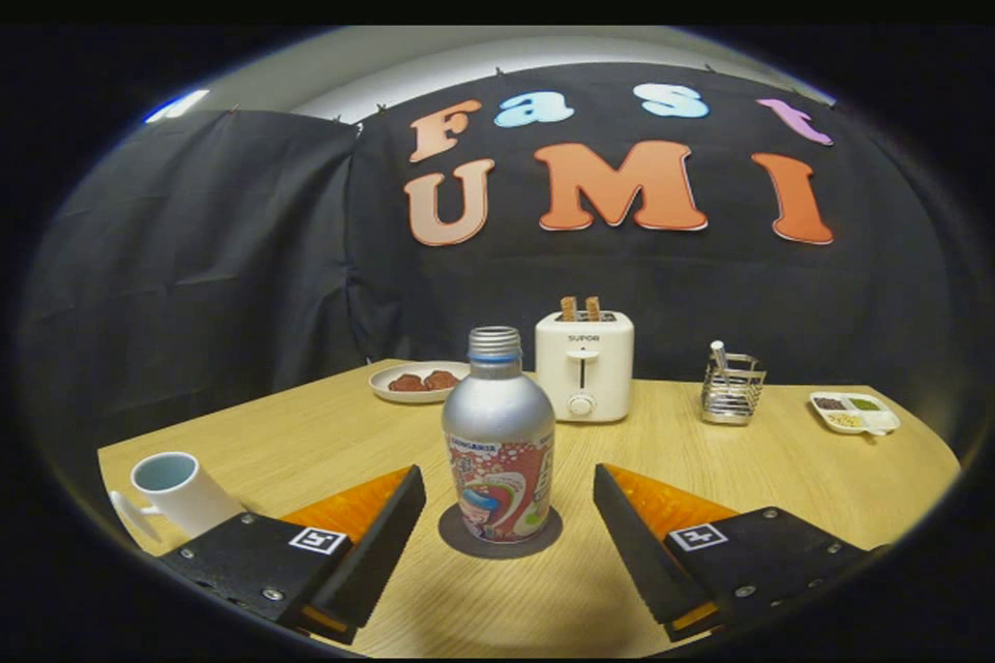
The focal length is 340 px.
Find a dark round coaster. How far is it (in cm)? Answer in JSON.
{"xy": [495, 548], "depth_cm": 21.4}
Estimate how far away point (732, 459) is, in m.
0.30
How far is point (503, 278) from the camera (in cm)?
79.4
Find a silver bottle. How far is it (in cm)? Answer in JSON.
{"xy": [499, 441], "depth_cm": 18.8}
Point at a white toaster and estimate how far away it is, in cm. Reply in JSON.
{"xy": [583, 364], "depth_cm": 42.3}
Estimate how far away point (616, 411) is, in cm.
43.2
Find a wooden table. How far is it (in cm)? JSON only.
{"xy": [758, 466], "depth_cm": 27.1}
